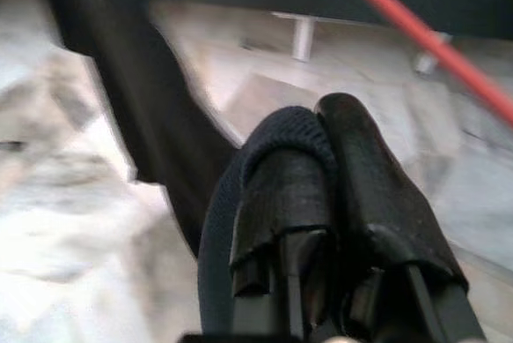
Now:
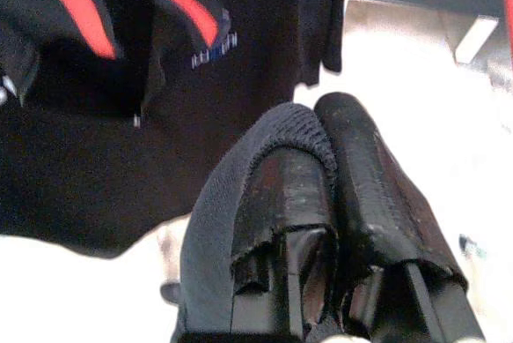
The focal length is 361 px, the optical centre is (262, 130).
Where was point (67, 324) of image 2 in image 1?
out of view
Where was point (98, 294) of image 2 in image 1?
[98, 317]
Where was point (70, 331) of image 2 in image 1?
out of view
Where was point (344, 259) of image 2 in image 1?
on the gripper
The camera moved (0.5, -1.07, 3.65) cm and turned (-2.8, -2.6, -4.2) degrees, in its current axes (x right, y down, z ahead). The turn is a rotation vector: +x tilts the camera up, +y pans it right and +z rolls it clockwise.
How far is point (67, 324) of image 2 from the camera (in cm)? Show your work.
In image 1: out of view, so can't triangulate
Estimated depth ≈ 66.0 cm
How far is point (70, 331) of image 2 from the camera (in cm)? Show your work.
In image 1: out of view, so can't triangulate
Estimated depth ≈ 65.3 cm
